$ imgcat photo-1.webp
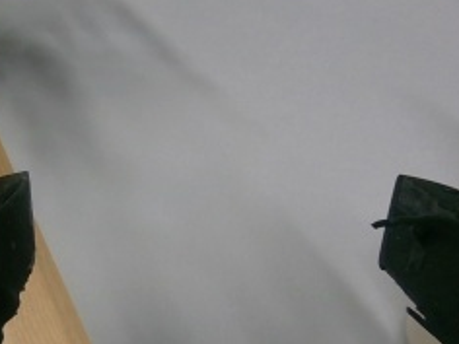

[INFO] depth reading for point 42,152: 10 inches
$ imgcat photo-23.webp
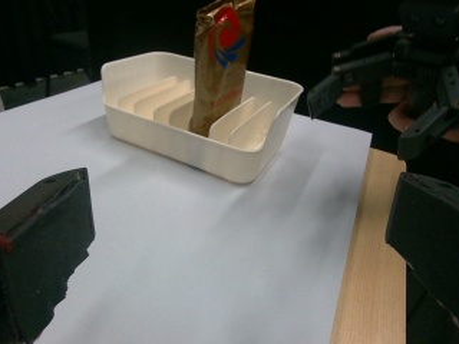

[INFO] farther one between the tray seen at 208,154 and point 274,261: The tray seen at 208,154
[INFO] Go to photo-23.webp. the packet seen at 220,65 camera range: 13 inches
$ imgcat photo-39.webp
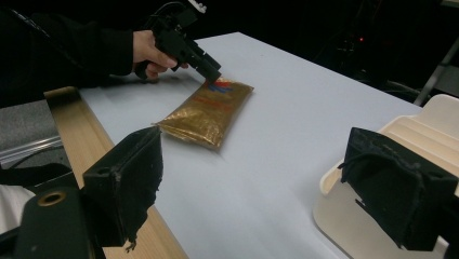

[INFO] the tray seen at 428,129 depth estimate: 11 inches
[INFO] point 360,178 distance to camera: 4 inches
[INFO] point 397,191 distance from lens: 3 inches
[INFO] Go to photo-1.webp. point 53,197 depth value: 9 inches
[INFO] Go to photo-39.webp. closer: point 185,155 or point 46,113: Point 185,155
